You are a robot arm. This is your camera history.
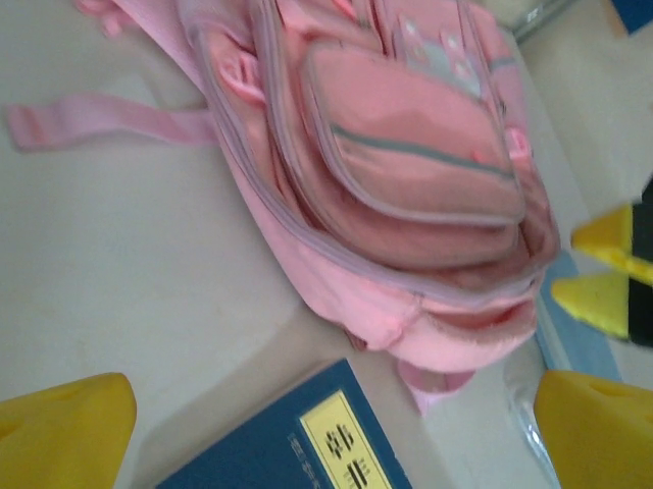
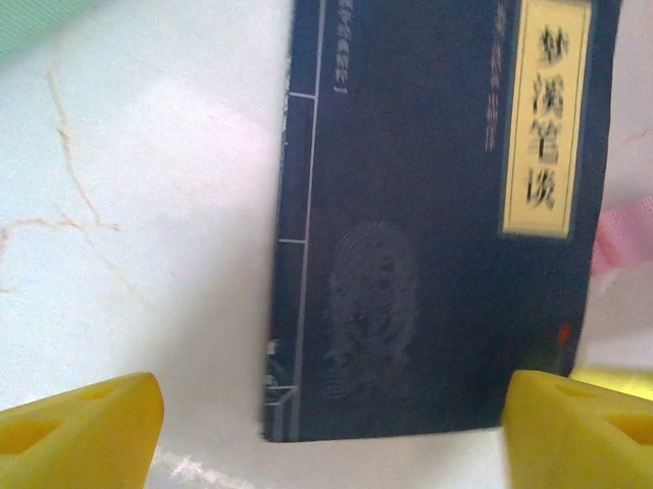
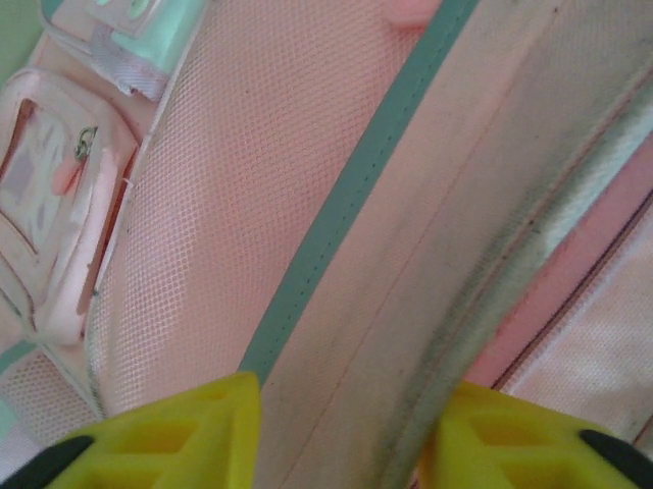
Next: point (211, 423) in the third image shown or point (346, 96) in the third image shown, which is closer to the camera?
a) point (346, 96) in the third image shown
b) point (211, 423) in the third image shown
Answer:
b
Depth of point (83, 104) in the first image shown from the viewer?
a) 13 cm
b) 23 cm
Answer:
b
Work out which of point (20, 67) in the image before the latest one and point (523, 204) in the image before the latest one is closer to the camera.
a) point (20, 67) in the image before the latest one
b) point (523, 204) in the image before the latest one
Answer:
a
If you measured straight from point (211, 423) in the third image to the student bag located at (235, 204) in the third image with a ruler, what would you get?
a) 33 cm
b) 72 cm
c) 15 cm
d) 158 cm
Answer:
c
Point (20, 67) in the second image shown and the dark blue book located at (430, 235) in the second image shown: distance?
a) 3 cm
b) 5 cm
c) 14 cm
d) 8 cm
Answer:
c
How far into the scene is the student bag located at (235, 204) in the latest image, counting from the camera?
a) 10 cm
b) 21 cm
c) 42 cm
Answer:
b
